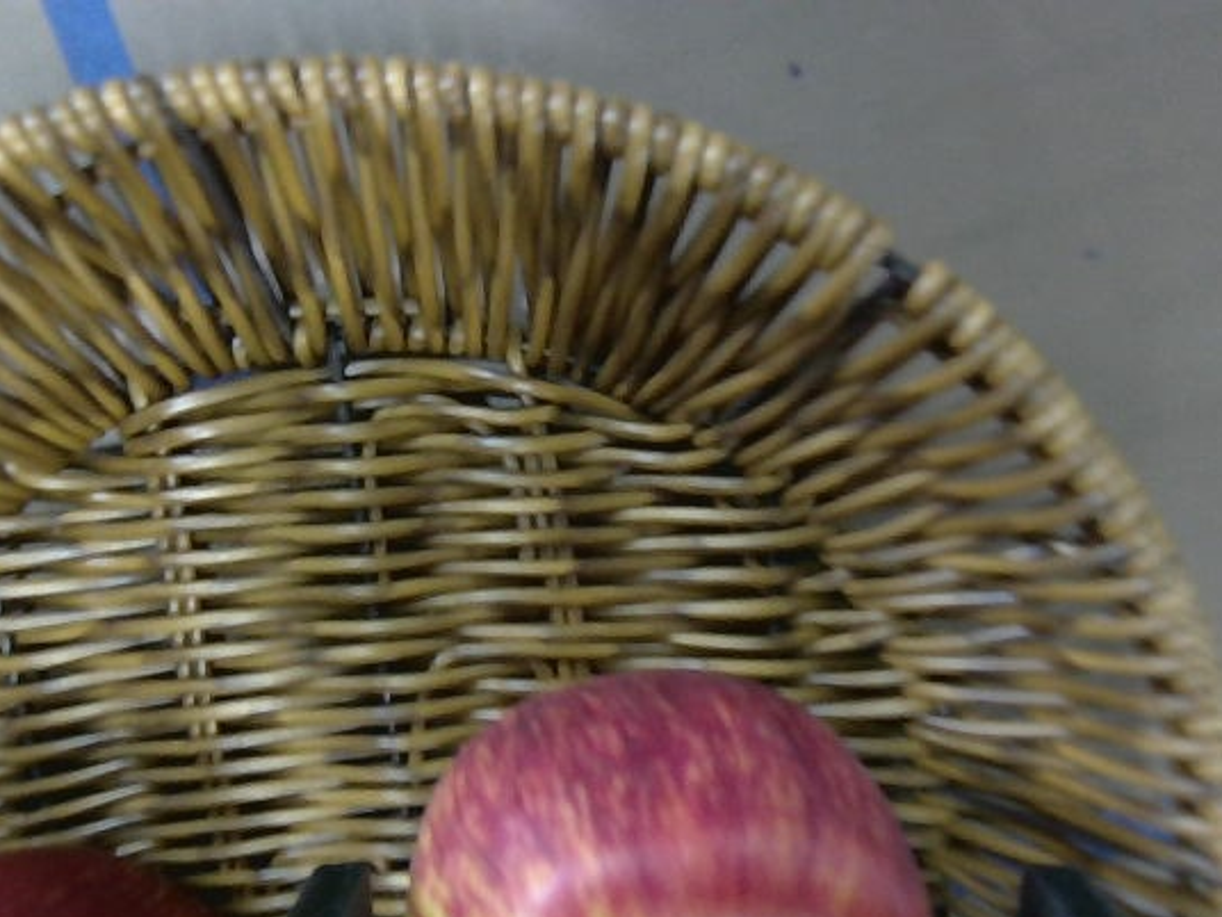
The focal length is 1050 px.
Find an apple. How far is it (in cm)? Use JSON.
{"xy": [666, 899], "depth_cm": 11.1}
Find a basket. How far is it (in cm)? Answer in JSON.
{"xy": [318, 409], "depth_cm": 15.4}
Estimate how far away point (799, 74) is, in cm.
15.3
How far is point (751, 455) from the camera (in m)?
0.16
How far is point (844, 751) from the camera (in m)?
0.13
